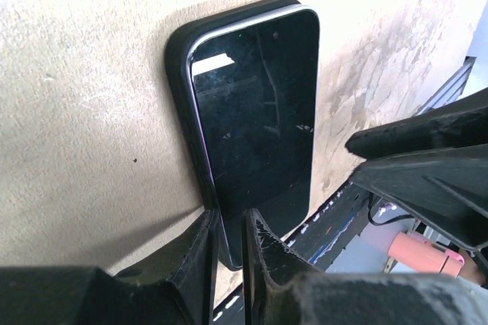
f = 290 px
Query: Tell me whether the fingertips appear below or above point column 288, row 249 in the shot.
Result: above
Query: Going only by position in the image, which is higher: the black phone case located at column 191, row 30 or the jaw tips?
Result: the black phone case located at column 191, row 30
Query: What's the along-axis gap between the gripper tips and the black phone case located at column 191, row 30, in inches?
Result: approx. 0.9 in
